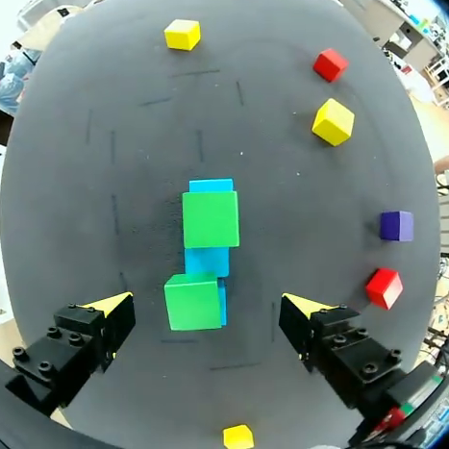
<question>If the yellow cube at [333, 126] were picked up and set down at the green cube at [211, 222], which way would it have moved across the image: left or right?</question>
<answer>left</answer>
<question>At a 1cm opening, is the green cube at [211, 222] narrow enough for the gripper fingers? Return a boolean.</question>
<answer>False</answer>
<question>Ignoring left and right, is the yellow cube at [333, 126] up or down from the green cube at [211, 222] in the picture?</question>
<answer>up</answer>
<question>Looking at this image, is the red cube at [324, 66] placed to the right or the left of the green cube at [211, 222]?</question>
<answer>right</answer>
